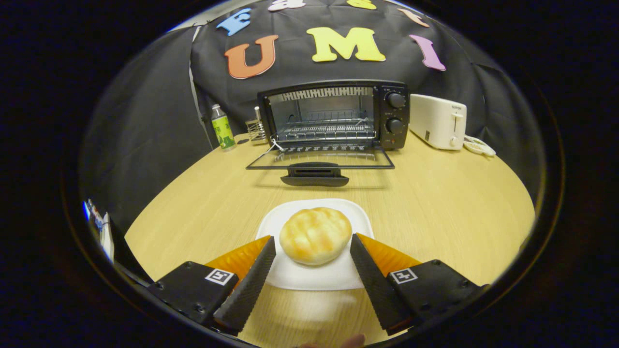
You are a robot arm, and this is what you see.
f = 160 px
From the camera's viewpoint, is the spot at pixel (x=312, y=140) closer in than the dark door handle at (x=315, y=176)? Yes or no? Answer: No
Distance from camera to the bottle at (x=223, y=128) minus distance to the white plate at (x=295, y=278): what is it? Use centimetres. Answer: 32.3 centimetres
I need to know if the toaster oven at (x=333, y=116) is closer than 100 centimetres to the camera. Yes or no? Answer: Yes
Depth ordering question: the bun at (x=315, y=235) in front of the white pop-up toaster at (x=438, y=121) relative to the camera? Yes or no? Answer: Yes
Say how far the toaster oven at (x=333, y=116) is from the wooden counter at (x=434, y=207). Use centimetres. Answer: 44.7 centimetres
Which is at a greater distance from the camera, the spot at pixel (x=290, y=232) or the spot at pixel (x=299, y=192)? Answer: The spot at pixel (x=299, y=192)
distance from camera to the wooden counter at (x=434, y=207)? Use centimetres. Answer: 18.8 centimetres
